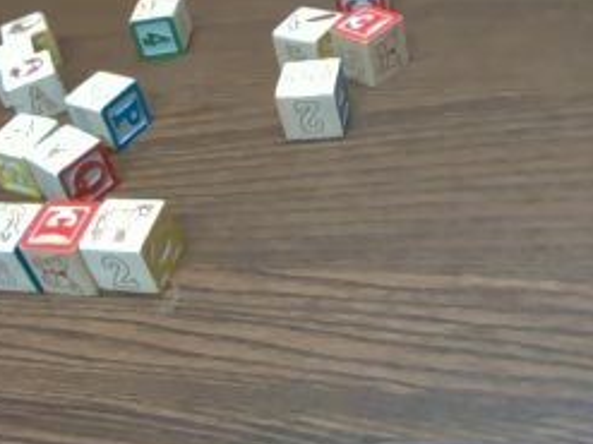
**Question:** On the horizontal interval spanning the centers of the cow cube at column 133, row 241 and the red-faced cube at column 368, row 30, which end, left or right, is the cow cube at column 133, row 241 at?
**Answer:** left

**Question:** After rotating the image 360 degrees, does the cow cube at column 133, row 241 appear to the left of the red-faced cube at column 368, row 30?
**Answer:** yes

